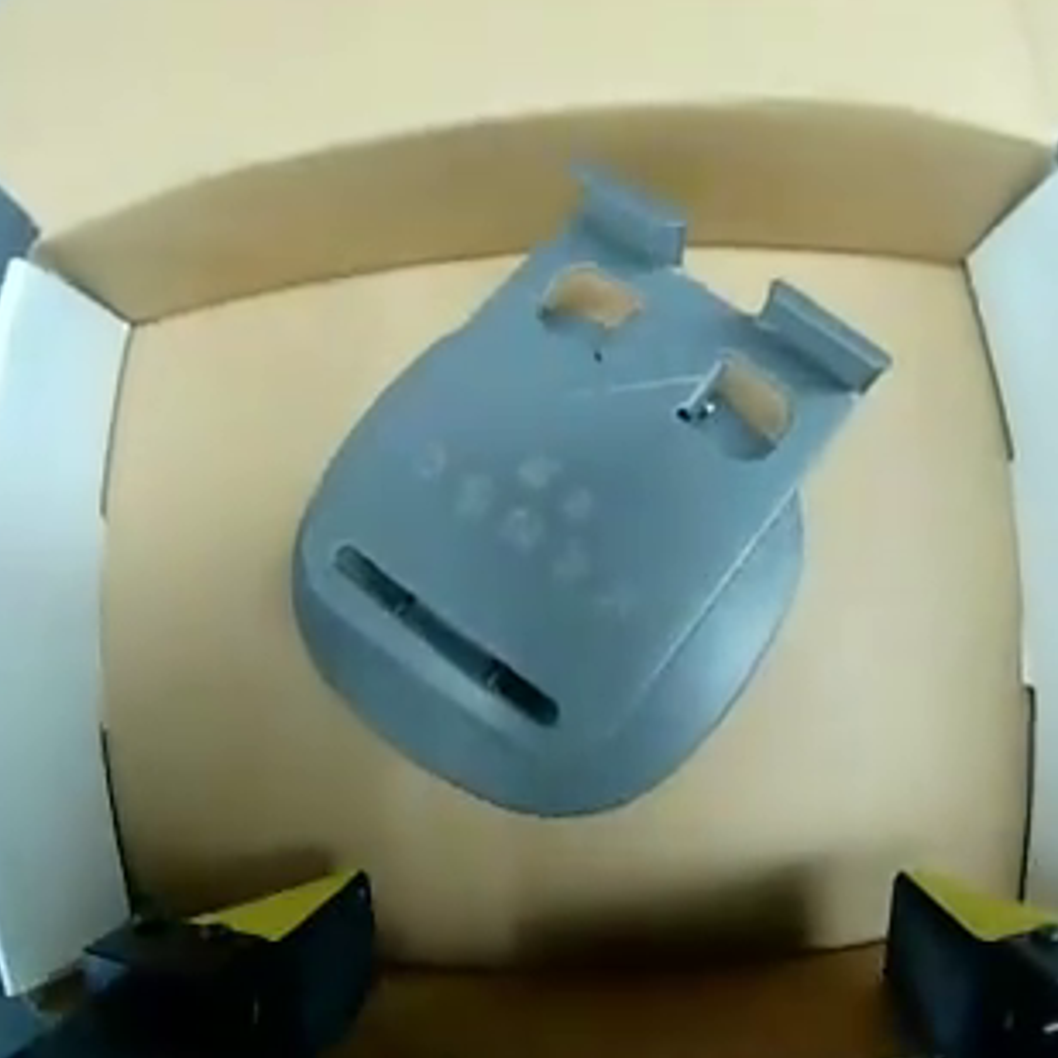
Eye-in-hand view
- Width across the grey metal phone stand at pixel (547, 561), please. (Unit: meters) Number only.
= 0.082
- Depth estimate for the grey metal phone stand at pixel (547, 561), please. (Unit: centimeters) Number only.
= 11.2
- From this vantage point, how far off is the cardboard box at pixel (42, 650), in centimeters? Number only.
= 10.8
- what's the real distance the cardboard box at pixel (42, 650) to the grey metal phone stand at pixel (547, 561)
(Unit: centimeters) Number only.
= 10.4
